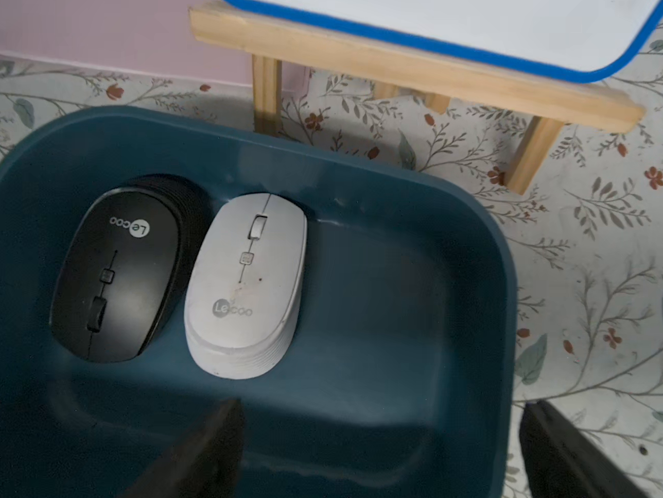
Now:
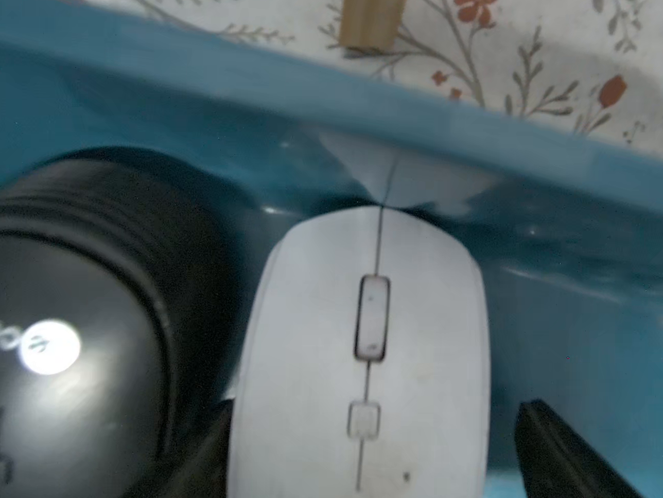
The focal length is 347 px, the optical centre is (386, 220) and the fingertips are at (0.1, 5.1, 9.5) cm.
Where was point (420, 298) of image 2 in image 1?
[278, 220]
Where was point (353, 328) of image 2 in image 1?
[249, 229]
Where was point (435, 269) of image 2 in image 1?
[286, 211]
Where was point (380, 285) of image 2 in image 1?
[262, 218]
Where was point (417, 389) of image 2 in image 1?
[274, 249]
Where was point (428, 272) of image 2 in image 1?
[282, 212]
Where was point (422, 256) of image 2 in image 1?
[283, 210]
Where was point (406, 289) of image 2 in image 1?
[273, 217]
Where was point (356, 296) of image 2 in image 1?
[252, 220]
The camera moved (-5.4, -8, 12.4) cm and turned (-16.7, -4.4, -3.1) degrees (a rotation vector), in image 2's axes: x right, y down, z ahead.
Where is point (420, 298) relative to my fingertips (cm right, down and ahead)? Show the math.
Match in image 1: (278, 220)
Lens distortion: small
With the camera's turn undone = (278, 220) rotated by (16.7, 4.4, 3.1) degrees = (305, 112)
Disparity in y = 112 - 298 = -186 px
Pixels from centre = 112 - 220 = -108 px
Depth = (focal length * move down - pixels from centre * move ahead) / disparity = (347 * (-8) - (-108) * 12.4) / (-186) = (-2776 - (-1339.2)) / (-186) = -1436.8 / (-186) = 7.7 cm
Right of the camera = (x - centre x) * depth / focal length = (420 - 386) * 7.7 / 347 = 0.8 cm
Down from the camera = (y - centre y) * depth / focal length = (298 - 220) * 7.7 / 347 = 1.7 cm
Offset = (right, down, depth) - fingertips = (0.8, 1.7, 7.7) - (0.1, 5.1, 9.5) = (0.7, -3.4, -1.8) cm
Between the fingers? no
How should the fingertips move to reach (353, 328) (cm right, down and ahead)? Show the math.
Match in image 1: (249, 229)
Lens distortion: small
With the camera's turn undone = (249, 229) rotated by (16.7, 4.4, 3.1) degrees = (277, 120)
Disparity in y = 120 - 328 = -208 px
Pixels from centre = 120 - 220 = -100 px
Depth = (focal length * move down - pixels from centre * move ahead) / disparity = (347 * (-8) - (-100) * 12.4) / (-208) = (-2776 - (-1240)) / (-208) = -1536 / (-208) = 7.4 cm
Right of the camera ≈ -0.7 cm
Down from the camera ≈ 2.1 cm
Offset = (right, down, depth) - fingertips = (-0.7, 2.1, 7.4) - (0.1, 5.1, 9.5) = (-0.8, -3.0, -2.1) cm
Between the fingers? no
